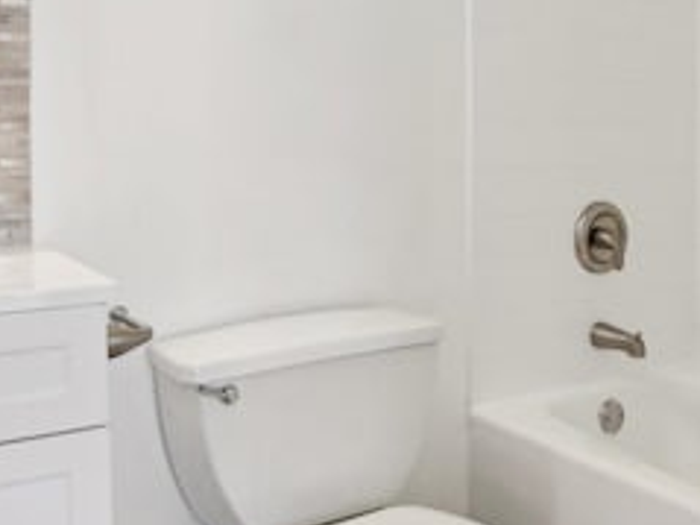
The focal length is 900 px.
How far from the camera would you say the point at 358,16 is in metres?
1.84

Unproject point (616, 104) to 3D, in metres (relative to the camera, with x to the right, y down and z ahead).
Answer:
(0.67, -0.40, 2.19)

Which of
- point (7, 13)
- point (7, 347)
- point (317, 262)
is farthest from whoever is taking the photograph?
point (317, 262)

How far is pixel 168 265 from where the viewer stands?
5.57ft

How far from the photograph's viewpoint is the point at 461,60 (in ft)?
6.49

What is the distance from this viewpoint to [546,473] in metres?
1.90

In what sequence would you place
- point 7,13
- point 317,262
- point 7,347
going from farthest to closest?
point 317,262
point 7,13
point 7,347

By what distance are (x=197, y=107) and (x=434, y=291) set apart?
0.68 metres

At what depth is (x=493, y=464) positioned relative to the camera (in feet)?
6.68

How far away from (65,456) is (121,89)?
686 mm

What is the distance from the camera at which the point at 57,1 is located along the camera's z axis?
5.06 feet

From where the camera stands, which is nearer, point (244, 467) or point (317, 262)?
point (244, 467)

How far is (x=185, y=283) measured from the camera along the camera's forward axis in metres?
1.72

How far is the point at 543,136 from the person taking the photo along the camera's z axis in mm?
2088

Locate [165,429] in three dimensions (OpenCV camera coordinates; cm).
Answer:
(-33, 29, 169)

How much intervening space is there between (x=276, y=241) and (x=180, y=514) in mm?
534

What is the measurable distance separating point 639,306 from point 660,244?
169 mm

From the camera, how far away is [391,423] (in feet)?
5.61

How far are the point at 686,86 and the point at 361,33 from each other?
98 cm

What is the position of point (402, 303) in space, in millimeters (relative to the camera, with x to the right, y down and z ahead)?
(117, 81, 1983)

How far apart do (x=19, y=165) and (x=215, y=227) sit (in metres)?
0.37

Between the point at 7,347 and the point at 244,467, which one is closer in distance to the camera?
the point at 7,347
